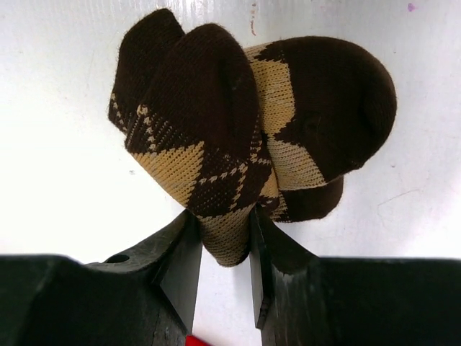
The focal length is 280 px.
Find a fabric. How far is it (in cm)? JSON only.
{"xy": [235, 127], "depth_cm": 10.1}
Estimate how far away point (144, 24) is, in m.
0.09
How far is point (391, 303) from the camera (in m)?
0.03
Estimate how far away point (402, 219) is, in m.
0.16
